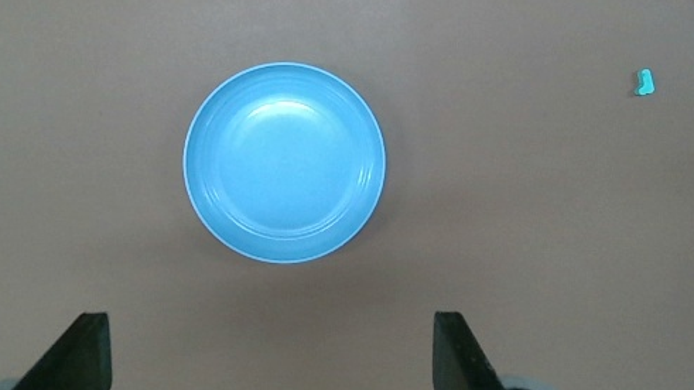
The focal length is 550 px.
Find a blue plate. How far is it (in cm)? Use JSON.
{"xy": [283, 146], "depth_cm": 55.4}
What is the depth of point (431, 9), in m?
0.558
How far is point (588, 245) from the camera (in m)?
0.568
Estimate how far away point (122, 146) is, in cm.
55.9
